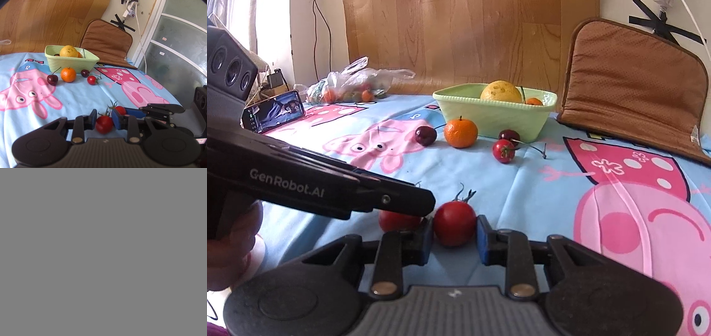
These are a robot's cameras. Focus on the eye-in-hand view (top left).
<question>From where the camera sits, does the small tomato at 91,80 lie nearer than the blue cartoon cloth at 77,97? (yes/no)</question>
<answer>no</answer>
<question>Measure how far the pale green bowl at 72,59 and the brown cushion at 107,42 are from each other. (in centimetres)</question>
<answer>39.5 cm</answer>
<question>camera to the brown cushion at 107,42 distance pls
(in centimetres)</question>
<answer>55.5 cm</answer>
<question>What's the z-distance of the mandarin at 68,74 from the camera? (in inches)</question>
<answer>8.5 in</answer>
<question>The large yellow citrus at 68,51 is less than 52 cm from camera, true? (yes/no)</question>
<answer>yes</answer>
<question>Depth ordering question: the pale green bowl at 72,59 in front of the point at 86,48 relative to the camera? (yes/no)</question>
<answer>yes</answer>
